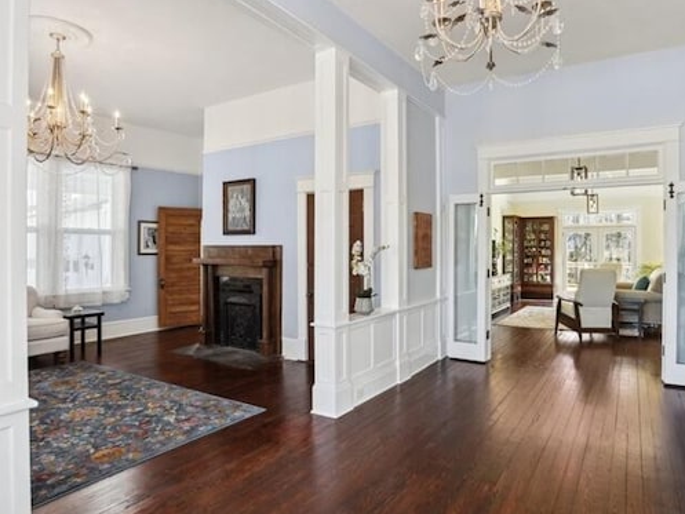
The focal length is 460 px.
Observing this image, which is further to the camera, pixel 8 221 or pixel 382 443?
pixel 382 443

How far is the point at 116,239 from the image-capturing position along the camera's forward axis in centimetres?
730

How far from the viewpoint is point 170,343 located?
22.1ft

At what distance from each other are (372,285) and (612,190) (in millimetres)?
8531

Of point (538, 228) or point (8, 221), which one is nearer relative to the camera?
point (8, 221)

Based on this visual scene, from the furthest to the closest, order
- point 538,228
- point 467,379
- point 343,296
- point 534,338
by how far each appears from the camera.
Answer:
point 538,228 → point 534,338 → point 467,379 → point 343,296

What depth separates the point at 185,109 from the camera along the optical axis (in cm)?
674

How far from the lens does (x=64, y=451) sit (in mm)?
3129

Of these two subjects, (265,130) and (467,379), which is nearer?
(467,379)

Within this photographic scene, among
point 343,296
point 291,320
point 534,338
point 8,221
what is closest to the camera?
point 8,221

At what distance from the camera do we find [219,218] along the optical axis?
6.53 meters

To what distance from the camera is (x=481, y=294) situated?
5431 millimetres

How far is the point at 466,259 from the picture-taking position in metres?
5.60

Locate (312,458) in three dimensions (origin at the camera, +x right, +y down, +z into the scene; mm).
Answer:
(-189, 1289, 2975)

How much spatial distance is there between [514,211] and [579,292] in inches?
243

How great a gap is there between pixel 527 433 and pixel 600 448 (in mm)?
476

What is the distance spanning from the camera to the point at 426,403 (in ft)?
13.1

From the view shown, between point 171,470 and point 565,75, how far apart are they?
17.1 feet

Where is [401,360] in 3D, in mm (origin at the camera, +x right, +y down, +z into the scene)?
(606, 1046, 4654)

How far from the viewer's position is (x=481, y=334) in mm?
5401

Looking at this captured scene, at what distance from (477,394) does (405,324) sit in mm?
998

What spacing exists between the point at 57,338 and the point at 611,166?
21.5 ft

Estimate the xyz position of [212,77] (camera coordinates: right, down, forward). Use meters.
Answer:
(-1.50, -2.09, 5.48)
